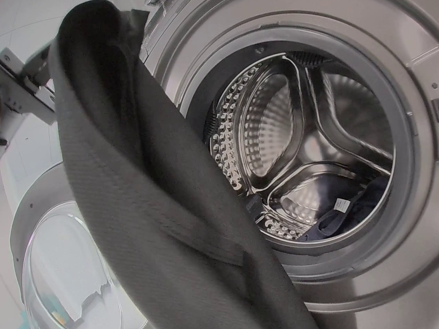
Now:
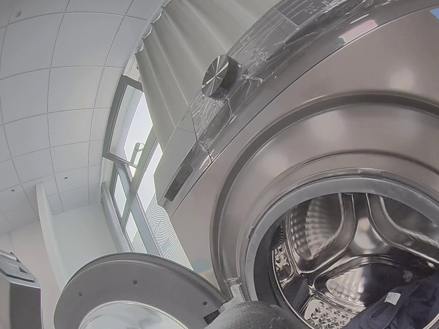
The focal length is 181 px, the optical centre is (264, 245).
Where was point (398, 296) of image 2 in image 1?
[347, 203]
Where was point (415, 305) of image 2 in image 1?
[364, 210]
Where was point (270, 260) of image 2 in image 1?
[206, 150]
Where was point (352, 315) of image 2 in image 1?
[303, 231]
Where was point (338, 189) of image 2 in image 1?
[244, 43]
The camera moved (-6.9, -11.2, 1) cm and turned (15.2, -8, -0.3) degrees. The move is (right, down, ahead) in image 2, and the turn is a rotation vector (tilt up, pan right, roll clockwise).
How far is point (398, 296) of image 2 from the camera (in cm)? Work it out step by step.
In image 1: (347, 203)
Lens distortion: too large to triangulate
Depth by eye ≈ 35.2 cm
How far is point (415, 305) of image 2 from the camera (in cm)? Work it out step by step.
In image 1: (364, 210)
Lens distortion: too large to triangulate
Depth by eye ≈ 30.8 cm
